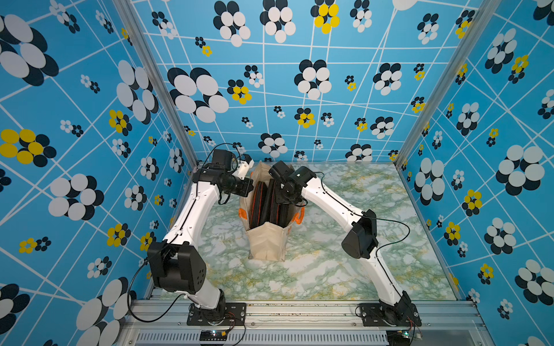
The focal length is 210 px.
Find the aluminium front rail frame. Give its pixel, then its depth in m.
(163, 322), 0.737 m
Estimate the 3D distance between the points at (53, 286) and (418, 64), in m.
1.360
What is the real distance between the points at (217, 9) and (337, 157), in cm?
87.2
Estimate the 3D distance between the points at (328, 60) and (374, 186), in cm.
65.0
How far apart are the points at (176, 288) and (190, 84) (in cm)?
81.0
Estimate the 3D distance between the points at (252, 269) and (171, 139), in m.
0.721
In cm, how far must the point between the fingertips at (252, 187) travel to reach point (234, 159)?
18.3
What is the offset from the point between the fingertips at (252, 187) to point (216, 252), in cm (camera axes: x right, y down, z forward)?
-16.4, 27.6, 6.5
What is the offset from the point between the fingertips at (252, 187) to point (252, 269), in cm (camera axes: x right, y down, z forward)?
-0.6, 32.9, 1.8
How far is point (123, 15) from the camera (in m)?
0.701
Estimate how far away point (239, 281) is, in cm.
82.7
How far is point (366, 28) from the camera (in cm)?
76.2
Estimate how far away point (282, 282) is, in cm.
82.7
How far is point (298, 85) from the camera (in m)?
0.927
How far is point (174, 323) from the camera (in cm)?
73.7
